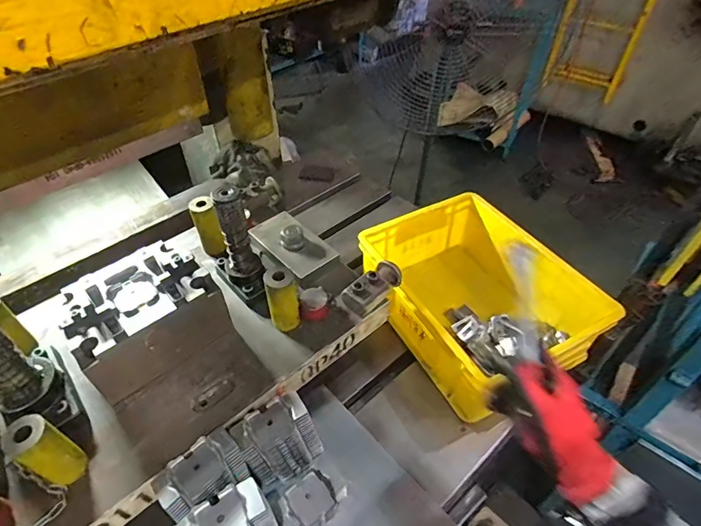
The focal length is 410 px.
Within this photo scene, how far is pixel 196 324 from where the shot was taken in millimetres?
556

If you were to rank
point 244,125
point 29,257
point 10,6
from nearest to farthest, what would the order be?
point 10,6 → point 244,125 → point 29,257

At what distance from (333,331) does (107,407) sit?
31.0 cm

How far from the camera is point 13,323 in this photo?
52.7 cm

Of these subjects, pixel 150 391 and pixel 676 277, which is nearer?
pixel 150 391

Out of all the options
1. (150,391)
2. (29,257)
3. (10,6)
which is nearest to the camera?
(10,6)

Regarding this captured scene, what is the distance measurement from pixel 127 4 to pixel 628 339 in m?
1.071

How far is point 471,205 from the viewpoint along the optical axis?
2.746ft

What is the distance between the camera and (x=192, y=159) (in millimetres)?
1193

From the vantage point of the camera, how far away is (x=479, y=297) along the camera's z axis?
32.98 inches

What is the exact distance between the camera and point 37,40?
0.112 m

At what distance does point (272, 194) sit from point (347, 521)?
55.2 centimetres

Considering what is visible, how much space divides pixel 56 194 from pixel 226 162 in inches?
21.72

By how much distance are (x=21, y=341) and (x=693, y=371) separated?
1.082 meters

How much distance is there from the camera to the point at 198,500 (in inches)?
16.90

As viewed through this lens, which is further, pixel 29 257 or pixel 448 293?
pixel 29 257

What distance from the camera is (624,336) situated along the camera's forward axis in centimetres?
92.2

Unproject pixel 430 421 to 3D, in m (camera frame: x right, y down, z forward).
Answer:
(0.119, 0.240, 0.639)

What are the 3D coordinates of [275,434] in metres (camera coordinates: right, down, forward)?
(-0.091, 0.206, 0.491)

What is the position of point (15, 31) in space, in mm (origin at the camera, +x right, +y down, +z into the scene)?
(-92, -64, 108)

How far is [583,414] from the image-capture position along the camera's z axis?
43.1 centimetres

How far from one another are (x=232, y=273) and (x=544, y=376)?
42.7 cm

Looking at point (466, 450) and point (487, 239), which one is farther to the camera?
point (487, 239)
